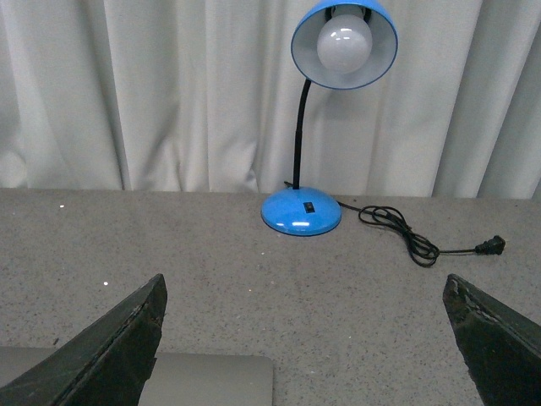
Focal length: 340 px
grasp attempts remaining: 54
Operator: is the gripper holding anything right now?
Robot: No, it's empty
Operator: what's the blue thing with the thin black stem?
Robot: A desk lamp
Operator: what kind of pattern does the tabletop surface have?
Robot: Fine speckles
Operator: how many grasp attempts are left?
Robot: 54 attempts
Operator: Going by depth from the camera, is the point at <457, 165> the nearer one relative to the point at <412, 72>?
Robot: nope
